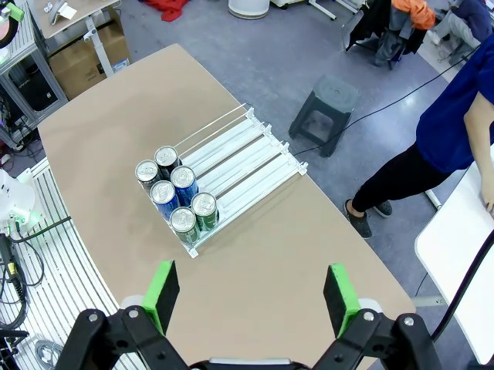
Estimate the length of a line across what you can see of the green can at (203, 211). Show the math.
Real size ≈ 4.5 cm
Opposite edges: (195, 213), (217, 209)
Size in the image = √((217 - 195)² + (213 - 209)²) = 22 px
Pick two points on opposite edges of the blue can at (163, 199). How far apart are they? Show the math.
Real size ≈ 4.6 cm
Opposite edges: (156, 205), (175, 192)
Size in the image = √((175 - 156)² + (205 - 192)²) = 23 px
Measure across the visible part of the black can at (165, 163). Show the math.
Real size ≈ 4.8 cm
Opposite edges: (158, 167), (177, 157)
Size in the image = √((177 - 158)² + (167 - 157)²) = 21 px
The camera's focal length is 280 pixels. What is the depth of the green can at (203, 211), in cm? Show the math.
Depth = focal length × real size / size in the image = 280 × 4.5 / 22 = 57.3 cm
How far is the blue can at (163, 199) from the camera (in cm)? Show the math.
Depth = focal length × real size / size in the image = 280 × 4.6 / 23 = 56.0 cm
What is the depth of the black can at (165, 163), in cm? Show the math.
Depth = focal length × real size / size in the image = 280 × 4.8 / 21 = 64.0 cm
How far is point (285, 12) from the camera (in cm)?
237.5
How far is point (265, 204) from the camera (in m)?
0.705
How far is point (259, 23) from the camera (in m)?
2.259
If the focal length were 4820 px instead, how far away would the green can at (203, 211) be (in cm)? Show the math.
Depth = focal length × real size / size in the image = 4820 × 4.5 / 22 = 985.9 cm
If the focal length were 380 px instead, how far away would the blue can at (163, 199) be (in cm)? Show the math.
Depth = focal length × real size / size in the image = 380 × 4.6 / 23 = 76.0 cm
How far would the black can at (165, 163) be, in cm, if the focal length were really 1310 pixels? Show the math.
Depth = focal length × real size / size in the image = 1310 × 4.8 / 21 = 299.4 cm
